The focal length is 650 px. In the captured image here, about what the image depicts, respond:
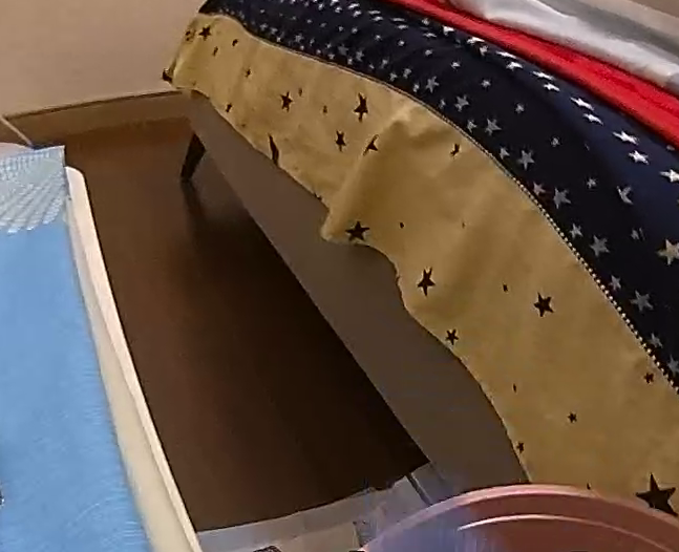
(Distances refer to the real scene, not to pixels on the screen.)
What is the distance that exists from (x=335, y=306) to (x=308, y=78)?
236 millimetres

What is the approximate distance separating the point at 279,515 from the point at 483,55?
0.47 m

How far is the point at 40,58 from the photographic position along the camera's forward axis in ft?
4.31

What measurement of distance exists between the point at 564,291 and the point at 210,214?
907mm

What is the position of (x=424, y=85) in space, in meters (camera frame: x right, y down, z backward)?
(0.057, -0.142, -0.462)

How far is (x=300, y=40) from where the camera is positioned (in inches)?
26.28

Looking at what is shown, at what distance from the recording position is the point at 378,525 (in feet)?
1.86

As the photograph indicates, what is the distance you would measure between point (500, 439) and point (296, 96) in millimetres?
432

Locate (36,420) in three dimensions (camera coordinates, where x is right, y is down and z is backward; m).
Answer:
(-0.133, 0.054, -0.253)

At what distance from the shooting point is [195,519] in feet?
2.04

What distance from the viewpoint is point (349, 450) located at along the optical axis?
2.306 ft

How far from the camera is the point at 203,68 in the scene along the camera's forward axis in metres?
1.00

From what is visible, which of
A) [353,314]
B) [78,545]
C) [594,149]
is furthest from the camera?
[353,314]

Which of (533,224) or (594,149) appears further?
(533,224)

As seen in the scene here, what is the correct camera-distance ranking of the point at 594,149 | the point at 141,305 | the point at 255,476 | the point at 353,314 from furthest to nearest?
the point at 141,305 > the point at 255,476 > the point at 353,314 > the point at 594,149

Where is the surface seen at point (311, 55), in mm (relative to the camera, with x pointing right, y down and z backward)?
(-36, -226, -637)

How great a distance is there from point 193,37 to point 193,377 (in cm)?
58.5

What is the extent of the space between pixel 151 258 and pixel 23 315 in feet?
2.42

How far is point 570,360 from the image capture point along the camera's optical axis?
0.34 metres

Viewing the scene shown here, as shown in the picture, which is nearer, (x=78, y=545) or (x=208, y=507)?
(x=78, y=545)

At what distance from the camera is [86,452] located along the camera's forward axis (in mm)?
236

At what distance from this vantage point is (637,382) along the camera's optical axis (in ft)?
0.99

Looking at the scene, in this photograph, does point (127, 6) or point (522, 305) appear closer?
point (522, 305)
